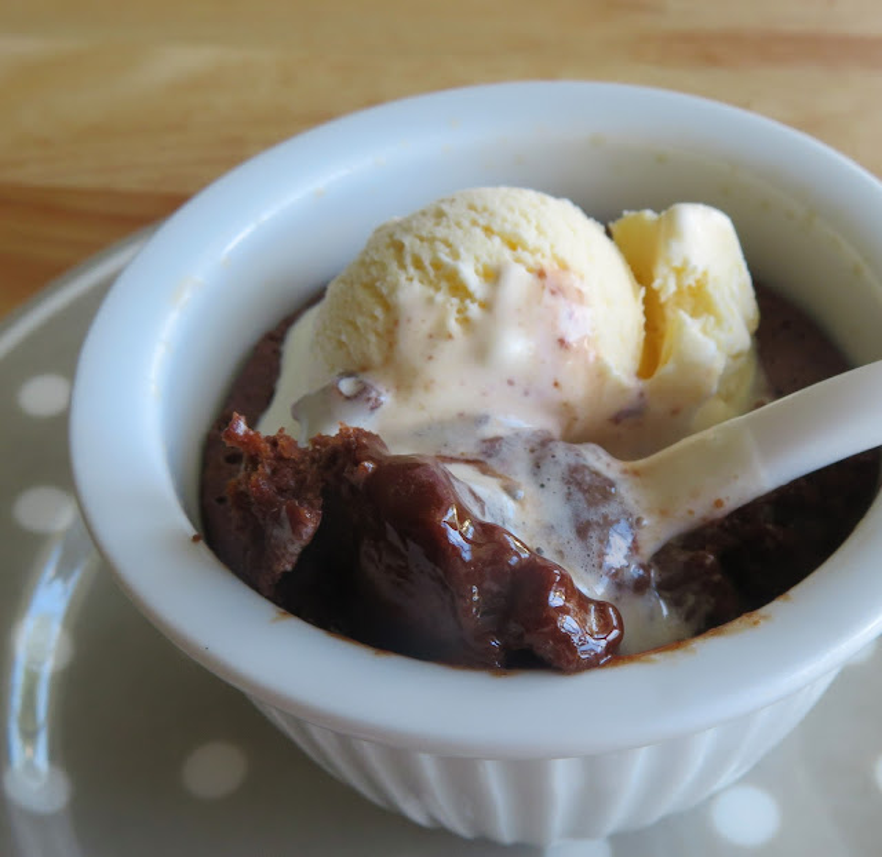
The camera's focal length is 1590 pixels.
Find the depth of the vanilla ice cream scoop @ (487, 317). [millimeters] Tell me briefly.
The distance from the camera to the vanilla ice cream scoop @ (487, 317) is 188 millimetres.

